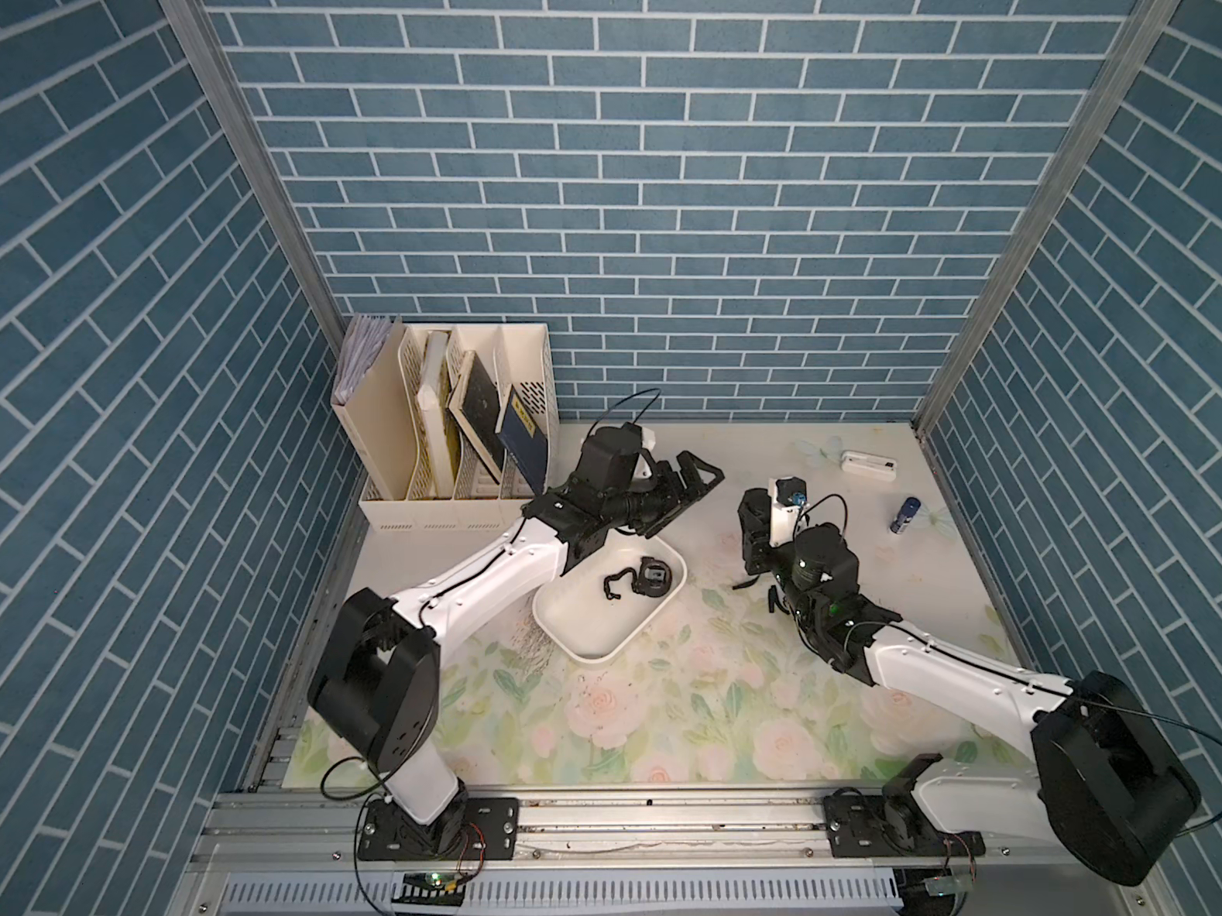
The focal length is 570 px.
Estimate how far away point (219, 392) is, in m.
0.783
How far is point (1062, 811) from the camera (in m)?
0.447
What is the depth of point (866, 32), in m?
0.738
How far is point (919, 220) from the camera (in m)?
0.928
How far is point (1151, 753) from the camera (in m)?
0.440
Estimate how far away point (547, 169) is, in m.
0.867
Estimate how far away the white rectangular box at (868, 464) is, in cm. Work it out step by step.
Physical size ≈ 11.5 cm
Opposite edges: (840, 458), (897, 471)
Size in pixels = √((897 - 840)² + (471 - 458)²) = 58 px
Depth = focal length × physical size / size in pixels = 570 × 11.5 / 58 = 113.0 cm
